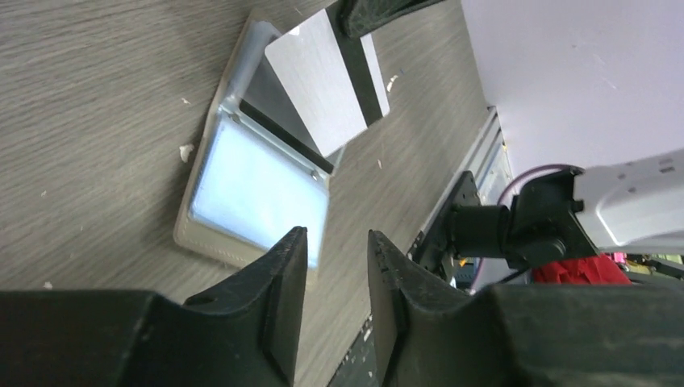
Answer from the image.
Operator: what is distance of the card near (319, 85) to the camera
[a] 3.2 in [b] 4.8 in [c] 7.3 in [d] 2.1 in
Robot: [c] 7.3 in
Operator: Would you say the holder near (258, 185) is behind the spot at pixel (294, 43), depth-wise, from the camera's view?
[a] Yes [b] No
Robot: [a] Yes
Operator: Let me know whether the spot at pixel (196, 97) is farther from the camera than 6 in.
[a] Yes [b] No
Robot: [a] Yes
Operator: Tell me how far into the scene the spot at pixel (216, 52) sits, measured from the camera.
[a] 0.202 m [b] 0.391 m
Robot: [a] 0.202 m
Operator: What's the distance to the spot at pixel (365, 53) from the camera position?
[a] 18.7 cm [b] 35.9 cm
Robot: [a] 18.7 cm
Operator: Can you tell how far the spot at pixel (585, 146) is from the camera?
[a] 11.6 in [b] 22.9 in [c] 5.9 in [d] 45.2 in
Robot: [b] 22.9 in
